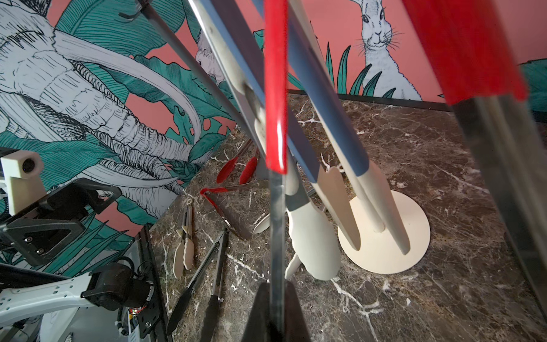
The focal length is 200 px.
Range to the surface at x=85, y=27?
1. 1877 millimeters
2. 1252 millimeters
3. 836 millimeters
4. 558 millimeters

4. 558 millimeters

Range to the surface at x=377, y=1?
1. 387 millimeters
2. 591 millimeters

1. 387 millimeters

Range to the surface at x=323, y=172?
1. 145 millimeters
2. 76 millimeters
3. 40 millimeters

1. 145 millimeters

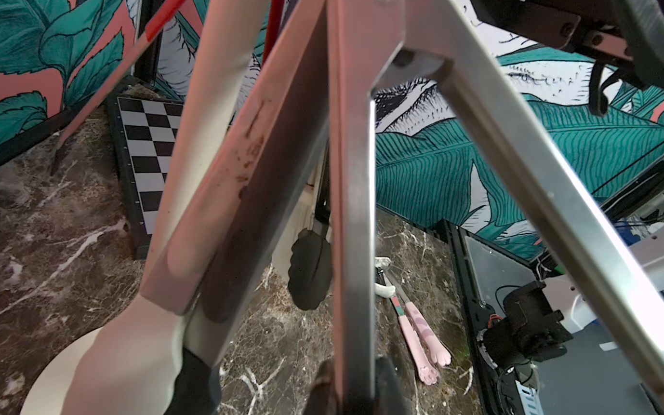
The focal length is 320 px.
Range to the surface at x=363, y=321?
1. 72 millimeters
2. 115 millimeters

1. 72 millimeters

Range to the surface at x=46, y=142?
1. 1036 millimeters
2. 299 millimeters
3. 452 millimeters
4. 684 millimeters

3. 452 millimeters

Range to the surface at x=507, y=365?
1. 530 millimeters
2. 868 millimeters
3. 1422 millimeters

1. 530 millimeters

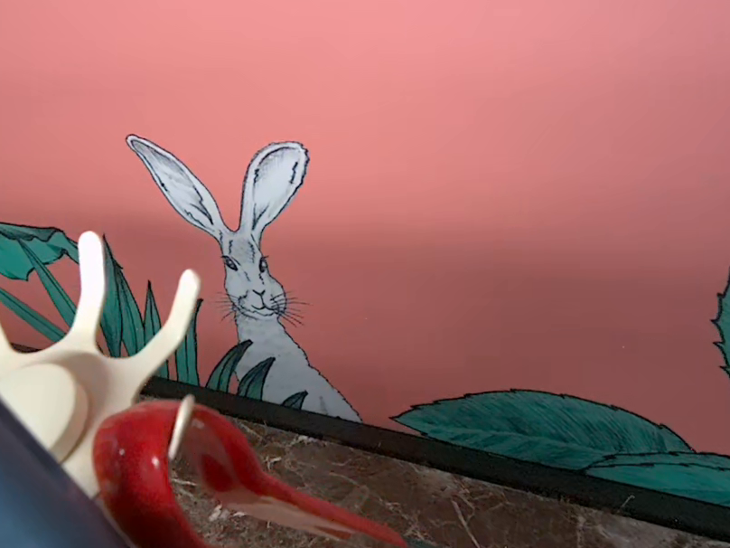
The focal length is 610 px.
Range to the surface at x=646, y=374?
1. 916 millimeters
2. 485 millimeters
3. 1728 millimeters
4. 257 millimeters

2. 485 millimeters

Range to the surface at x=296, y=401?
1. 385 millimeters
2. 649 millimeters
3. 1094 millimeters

2. 649 millimeters

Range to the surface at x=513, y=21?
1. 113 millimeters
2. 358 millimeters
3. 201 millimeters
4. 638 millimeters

2. 358 millimeters

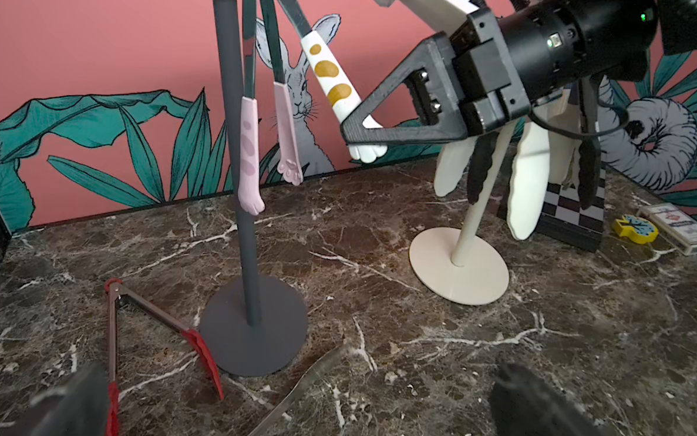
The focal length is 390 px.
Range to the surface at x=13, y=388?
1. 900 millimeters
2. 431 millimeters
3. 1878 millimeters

2. 431 millimeters

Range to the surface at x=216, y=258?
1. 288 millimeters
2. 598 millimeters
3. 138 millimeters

2. 598 millimeters

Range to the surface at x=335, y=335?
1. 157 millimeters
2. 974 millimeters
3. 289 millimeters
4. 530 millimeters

4. 530 millimeters

